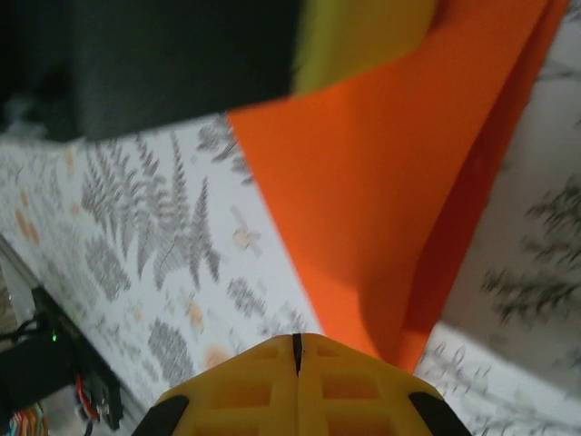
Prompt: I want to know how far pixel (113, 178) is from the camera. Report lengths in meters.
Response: Maybe 0.211 m.

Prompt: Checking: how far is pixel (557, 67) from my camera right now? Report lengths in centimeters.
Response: Approximately 6.8 cm.

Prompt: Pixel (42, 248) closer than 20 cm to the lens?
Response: No

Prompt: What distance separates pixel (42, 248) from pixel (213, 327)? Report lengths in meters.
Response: ~0.297 m

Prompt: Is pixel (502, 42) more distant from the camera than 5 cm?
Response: Yes

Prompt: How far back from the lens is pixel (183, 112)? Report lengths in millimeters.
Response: Maybe 54 mm.

